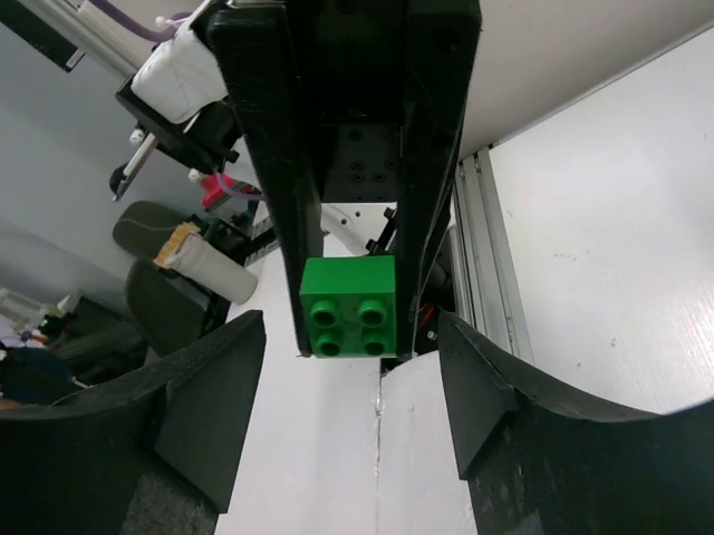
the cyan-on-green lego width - 3.1 cm
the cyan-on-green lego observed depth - 14.6 cm
